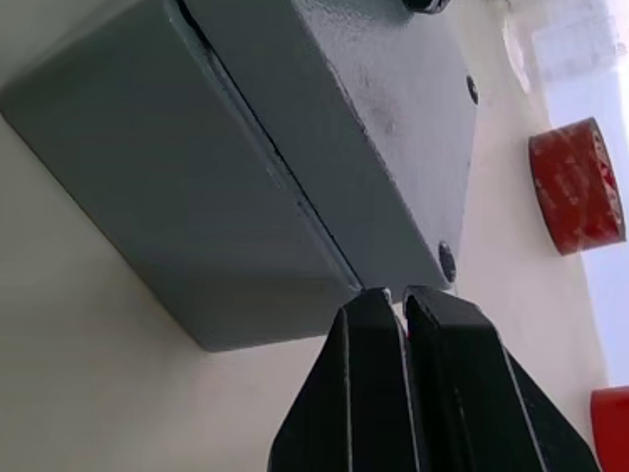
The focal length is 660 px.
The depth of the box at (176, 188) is 110mm.
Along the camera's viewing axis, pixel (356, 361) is 72mm out.
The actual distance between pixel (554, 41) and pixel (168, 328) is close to 501mm.
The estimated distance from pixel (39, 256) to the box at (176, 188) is 26mm.
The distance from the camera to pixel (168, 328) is 131mm.
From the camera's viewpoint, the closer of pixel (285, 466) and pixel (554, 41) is pixel (285, 466).
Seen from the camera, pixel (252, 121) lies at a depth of 100mm.
